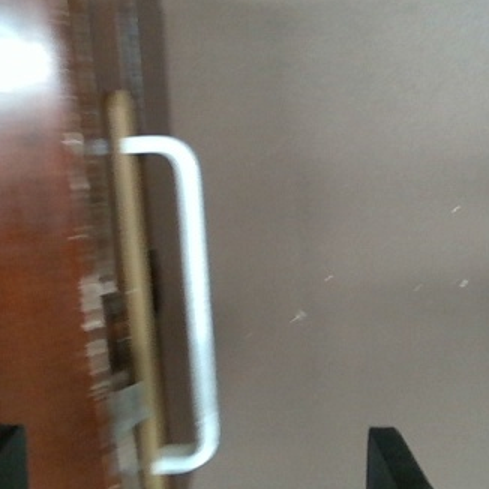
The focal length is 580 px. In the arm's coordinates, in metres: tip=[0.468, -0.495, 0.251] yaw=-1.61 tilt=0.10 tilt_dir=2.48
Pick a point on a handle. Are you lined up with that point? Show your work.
Handle: pixel (200, 452)
Going straight down, the gripper lands at: (240, 260)
Offset right in the picture ≈ -0.014 m
Offset up in the picture ≈ -0.066 m
Picture right, in the arm's axes = (cos(yaw), sin(yaw)) = (cos(-1.61), sin(-1.61)) = (-0.039, -0.999)
Picture up, in the arm's axes = (-sin(yaw), cos(yaw)) = (0.999, -0.039)
Move = offset right × picture right + offset up × picture up = -0.014 × (-0.039, -0.999) + (-0.066) × (0.999, -0.039) = (-0.065, 0.017) m
Target = tip + move = (0.468, -0.495) + (-0.065, 0.017) = (0.403, -0.478) m
Distance to move = √((-0.065)² + 0.017²) = 0.067 m
Lined up (within 0.02 m)? 0.067 ≥ 0.02, so no
